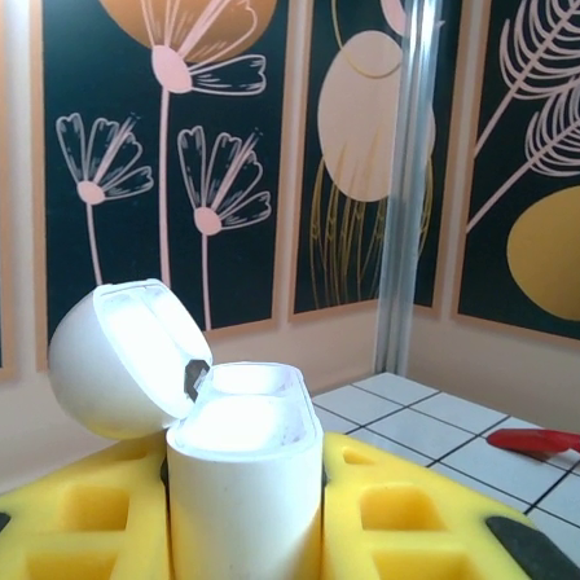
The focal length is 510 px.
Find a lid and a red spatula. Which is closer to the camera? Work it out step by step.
Lid: at (131, 356), depth ≈ 7.4 cm
Red spatula: at (522, 440), depth ≈ 59.0 cm
Compare the depths: 7.4 < 59.0
Answer: lid
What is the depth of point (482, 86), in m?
0.75
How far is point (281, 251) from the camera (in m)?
0.70
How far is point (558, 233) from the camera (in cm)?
68.8
